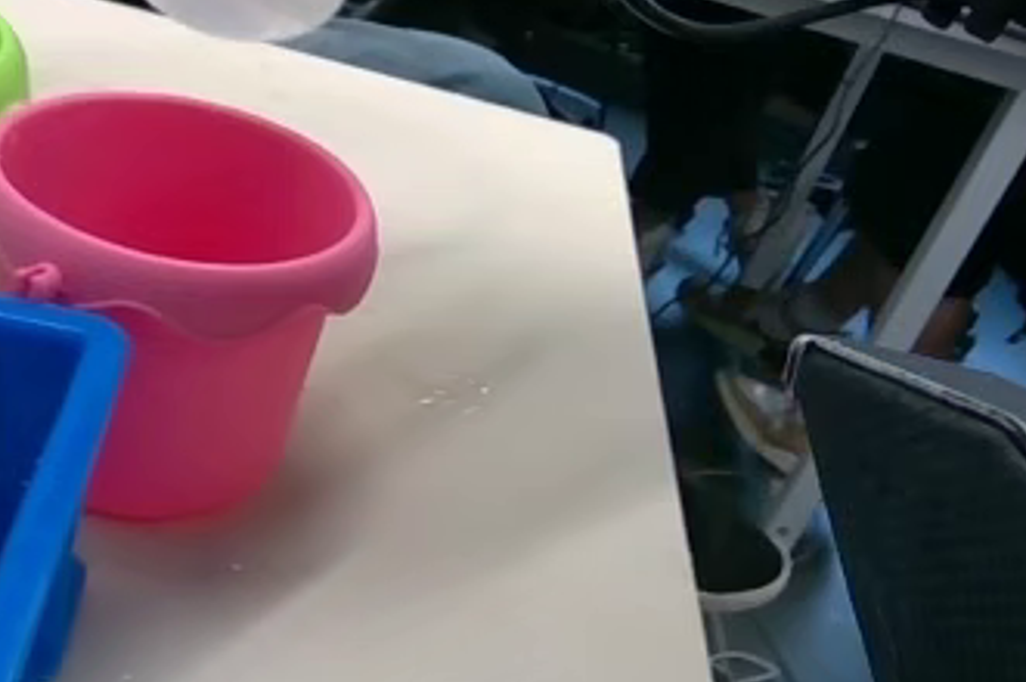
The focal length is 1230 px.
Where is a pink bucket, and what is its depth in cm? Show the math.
Pixel: (184, 218)
Edge pixels: (115, 95), (278, 464)
Size in the image = √((278 - 115)² + (464 - 95)²) = 403 px
Physical size ≈ 11.9 cm
Distance = focal length × physical size / size in the image = 1230 × 11.9 / 403 = 36.3 cm
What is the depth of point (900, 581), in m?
0.084
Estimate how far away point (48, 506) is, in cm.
22.6
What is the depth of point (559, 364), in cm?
45.8
